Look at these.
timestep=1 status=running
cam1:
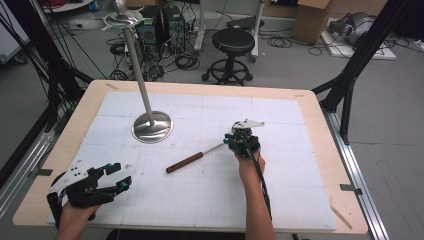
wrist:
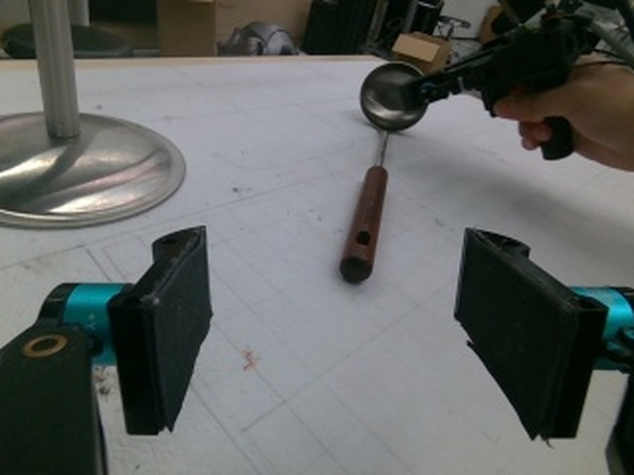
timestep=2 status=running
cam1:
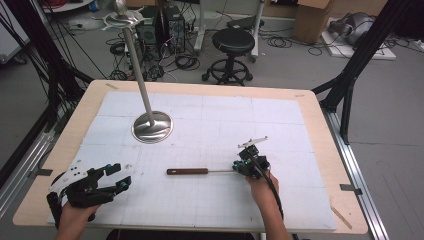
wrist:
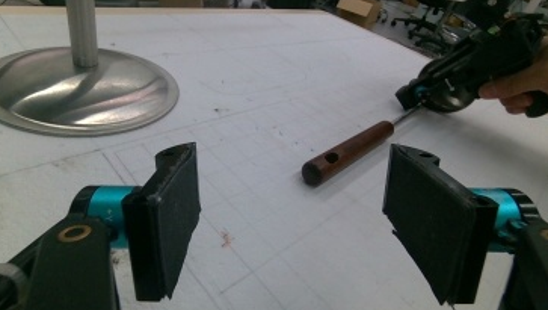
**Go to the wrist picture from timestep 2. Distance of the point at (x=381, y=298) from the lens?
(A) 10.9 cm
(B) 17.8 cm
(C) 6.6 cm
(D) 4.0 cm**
(B)

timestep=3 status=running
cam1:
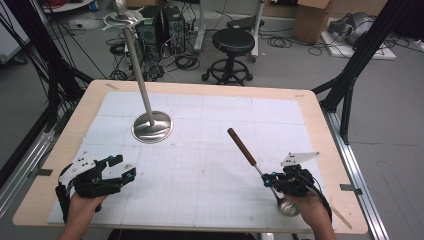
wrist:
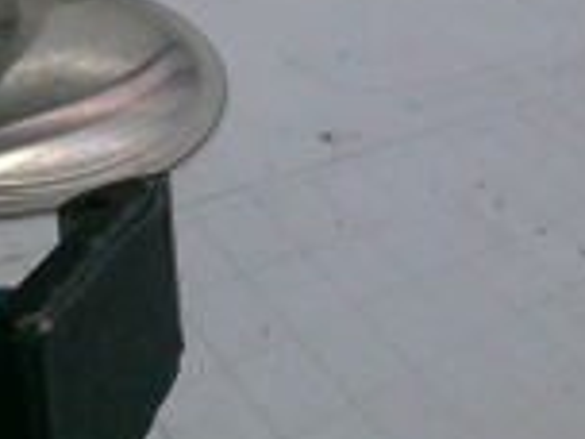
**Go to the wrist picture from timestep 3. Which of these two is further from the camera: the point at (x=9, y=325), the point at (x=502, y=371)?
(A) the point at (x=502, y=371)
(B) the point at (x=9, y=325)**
(A)

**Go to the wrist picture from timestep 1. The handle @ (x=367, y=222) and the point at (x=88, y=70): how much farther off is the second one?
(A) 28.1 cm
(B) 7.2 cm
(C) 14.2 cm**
(C)

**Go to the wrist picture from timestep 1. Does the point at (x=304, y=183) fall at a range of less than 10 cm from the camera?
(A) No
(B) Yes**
(A)

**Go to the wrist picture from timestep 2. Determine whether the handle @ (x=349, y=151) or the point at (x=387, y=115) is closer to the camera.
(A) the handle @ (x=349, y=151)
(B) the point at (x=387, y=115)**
(A)

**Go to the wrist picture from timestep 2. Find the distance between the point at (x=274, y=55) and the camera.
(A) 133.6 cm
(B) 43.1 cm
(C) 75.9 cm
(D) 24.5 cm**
(B)

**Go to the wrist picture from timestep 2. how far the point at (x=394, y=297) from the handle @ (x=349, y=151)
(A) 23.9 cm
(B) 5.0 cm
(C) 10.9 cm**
(C)

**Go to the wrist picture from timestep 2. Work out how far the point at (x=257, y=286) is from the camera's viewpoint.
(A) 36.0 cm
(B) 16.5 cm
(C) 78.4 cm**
(B)

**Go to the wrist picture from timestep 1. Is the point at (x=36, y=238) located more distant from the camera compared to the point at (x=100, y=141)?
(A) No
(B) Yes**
(A)

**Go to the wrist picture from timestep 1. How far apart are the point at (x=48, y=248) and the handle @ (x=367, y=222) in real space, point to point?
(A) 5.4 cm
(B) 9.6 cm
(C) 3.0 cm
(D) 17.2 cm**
(D)

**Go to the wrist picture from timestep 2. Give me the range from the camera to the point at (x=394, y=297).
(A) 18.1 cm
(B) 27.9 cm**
(A)

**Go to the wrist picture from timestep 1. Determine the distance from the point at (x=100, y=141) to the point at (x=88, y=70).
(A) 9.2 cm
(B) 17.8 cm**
(B)

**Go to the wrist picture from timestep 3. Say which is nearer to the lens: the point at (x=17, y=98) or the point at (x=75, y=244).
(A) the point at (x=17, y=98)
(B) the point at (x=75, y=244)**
(B)

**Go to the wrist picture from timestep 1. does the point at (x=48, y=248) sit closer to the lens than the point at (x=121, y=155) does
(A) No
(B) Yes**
(B)

